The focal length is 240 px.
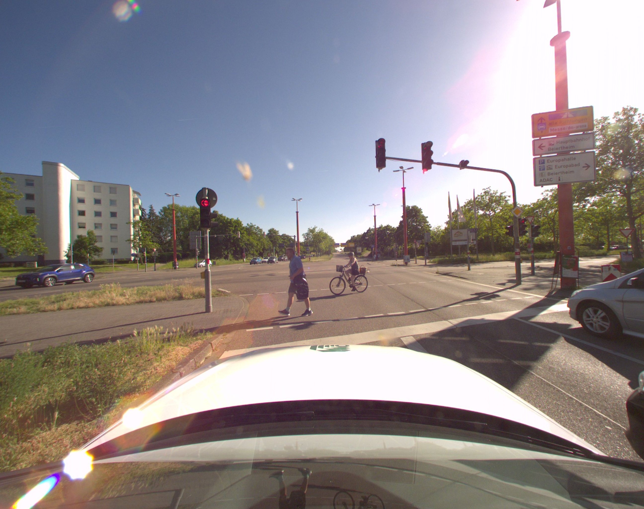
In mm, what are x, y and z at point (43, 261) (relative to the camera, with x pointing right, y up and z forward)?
(-56412, -1634, 48062)

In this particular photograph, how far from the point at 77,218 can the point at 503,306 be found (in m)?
75.3

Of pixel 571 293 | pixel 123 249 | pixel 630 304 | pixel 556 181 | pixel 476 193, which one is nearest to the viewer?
pixel 630 304

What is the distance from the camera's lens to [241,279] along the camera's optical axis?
15.9 meters

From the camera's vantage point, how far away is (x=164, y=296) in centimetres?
932

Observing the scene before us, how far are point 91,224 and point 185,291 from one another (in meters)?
64.4

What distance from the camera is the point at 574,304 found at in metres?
4.80

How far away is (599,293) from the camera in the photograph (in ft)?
14.1

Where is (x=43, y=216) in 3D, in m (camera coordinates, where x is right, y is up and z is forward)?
(-58.52, 7.46, 49.85)

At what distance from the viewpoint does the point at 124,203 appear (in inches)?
2226

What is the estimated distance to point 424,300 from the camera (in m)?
7.99

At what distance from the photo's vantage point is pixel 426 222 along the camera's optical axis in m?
63.7

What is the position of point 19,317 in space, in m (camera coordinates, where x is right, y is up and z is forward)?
(-9.15, -1.87, 7.17)

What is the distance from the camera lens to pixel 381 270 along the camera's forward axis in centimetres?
2211

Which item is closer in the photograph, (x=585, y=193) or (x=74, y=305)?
(x=74, y=305)

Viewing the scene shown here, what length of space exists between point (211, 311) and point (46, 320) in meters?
4.37

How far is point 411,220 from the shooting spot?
210 feet

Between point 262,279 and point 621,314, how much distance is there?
49.9 ft

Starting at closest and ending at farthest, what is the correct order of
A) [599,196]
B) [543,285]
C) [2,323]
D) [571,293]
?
[571,293] < [2,323] < [543,285] < [599,196]

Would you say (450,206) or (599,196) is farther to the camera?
(450,206)

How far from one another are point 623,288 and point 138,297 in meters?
13.1

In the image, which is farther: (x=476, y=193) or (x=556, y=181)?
(x=476, y=193)

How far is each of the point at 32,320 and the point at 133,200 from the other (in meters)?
68.4
